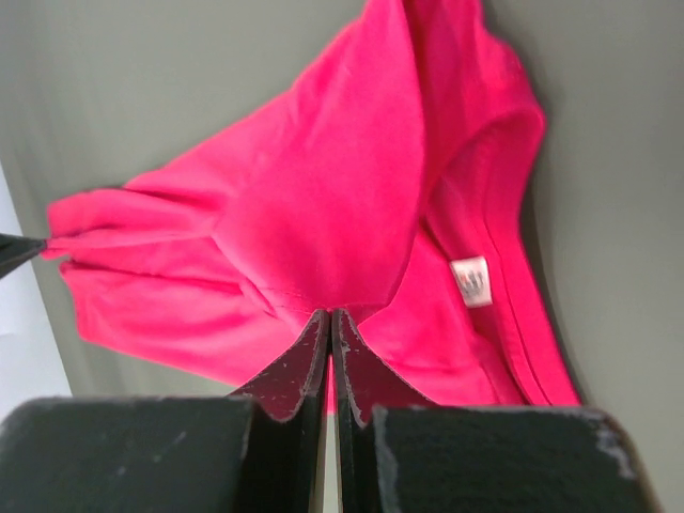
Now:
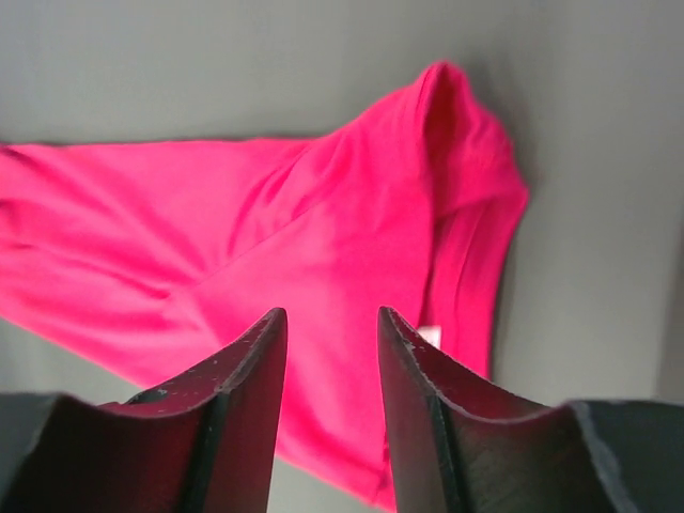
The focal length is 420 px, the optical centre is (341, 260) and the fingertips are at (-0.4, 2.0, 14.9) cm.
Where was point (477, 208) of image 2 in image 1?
[494, 133]
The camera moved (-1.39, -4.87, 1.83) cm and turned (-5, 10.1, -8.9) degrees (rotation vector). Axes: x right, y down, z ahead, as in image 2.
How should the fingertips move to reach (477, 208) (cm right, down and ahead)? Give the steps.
In image 1: (494, 133)
Lens distortion: small
With the camera's turn undone = (494, 133) rotated by (5, -10.1, 8.9) degrees = (437, 119)
Shift in y = 119 − 208 = -89 px
Pixels from centre = 119 − 260 = -141 px
Depth = (focal length × move down − pixels from centre × move ahead) ÷ shift = (420 × (-4.87) − (-141) × 1.83) ÷ (-89) = (-2045.4 − (-258.03)) ÷ (-89) = -1787.37 ÷ (-89) = 20.1 cm
Right of the camera = (x − centre x) × depth ÷ focal length = (477 − 341) × 20.1 ÷ 420 = 6.5 cm
Down from the camera = (y − centre y) × depth ÷ focal length = (208 − 260) × 20.1 ÷ 420 = -2.5 cm
Offset = (right, down, depth) − fingertips = (6.5, -2.5, 20.1) − (-0.4, 2.0, 14.9) = (6.9, -4.5, 5.2) cm
Between the fingers? no
